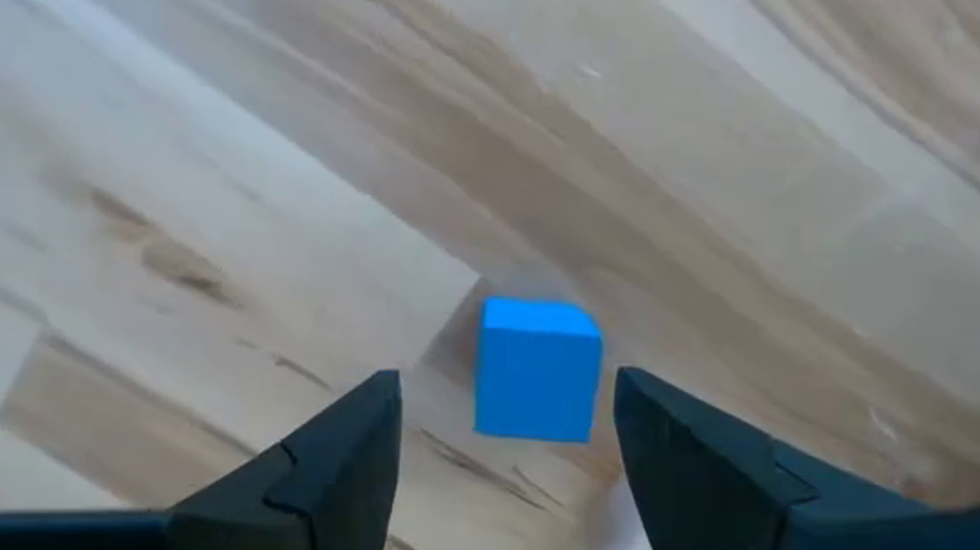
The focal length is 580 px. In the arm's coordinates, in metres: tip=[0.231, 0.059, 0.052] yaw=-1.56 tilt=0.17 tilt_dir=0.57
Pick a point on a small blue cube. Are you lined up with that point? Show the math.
Small blue cube: pixel (542, 339)
Spot straight below the gripper: (516, 339)
Error right in the image: about 0.006 m
Error up in the image: about 0.001 m
Image right, in the arm's axes = (cos(yaw), sin(yaw)) = (cos(-1.56), sin(-1.56)) = (0.011, -1.000)
Image up, in the arm's axes = (-sin(yaw), cos(yaw)) = (1.000, 0.011)
Move = error right * image right + error up * image up = 0.006 * (0.011, -1.000) + 0.001 * (1.000, 0.011) = (0.001, -0.006) m
New position = tip + move = (0.231, 0.059) + (0.001, -0.006) = (0.232, 0.053) m
Length of the move = sqrt(0.001^2 + (-0.006)^2) = 0.006 m
Lined up (within 0.02 m)? 0.006 < 0.02, so yes
